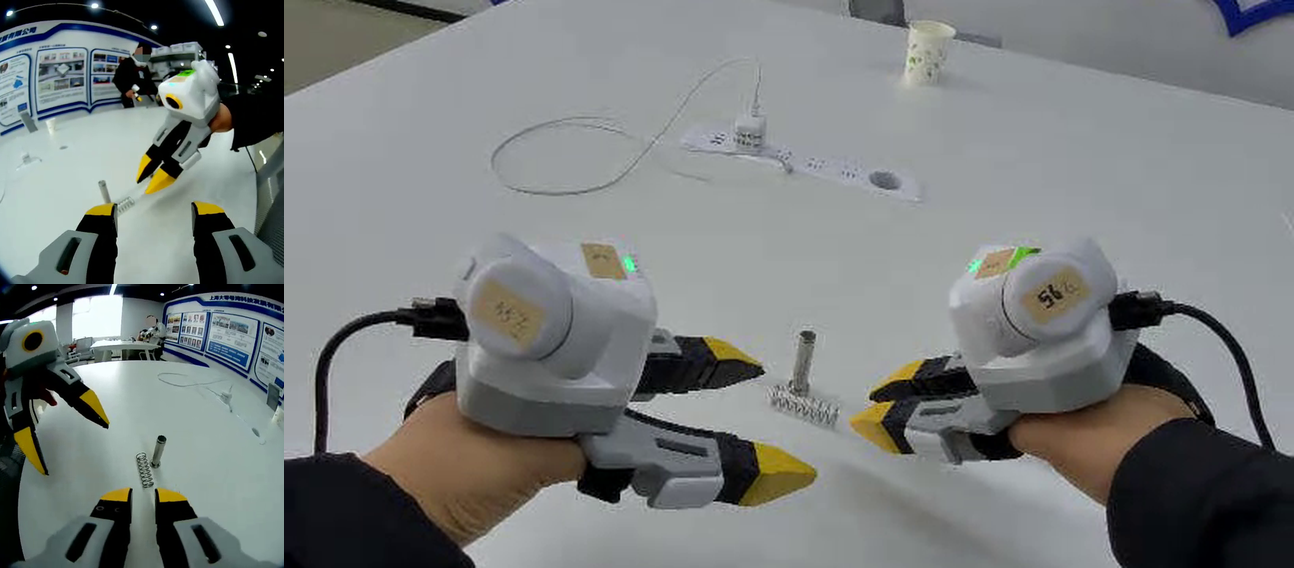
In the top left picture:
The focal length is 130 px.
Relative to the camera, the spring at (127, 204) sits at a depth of 0.200 metres.
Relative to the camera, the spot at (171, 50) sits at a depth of 2.058 metres.
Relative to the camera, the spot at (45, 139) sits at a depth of 0.528 metres.
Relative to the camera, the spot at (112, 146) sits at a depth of 0.433 metres.
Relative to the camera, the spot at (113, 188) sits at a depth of 0.245 metres.
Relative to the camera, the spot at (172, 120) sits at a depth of 0.203 metres.
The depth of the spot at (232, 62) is 2.836 metres.
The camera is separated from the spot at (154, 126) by 0.657 metres.
